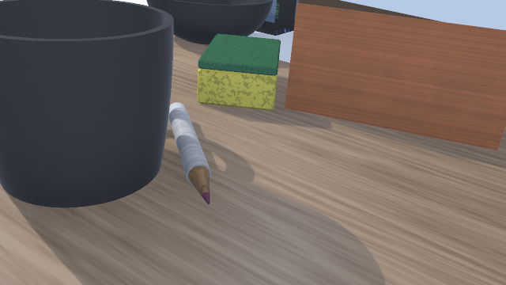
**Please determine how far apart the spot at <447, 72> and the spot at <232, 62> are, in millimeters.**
146

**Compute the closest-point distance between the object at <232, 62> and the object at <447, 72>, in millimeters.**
8

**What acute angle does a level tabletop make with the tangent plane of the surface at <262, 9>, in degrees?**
81

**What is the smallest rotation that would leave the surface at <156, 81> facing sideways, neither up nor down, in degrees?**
3

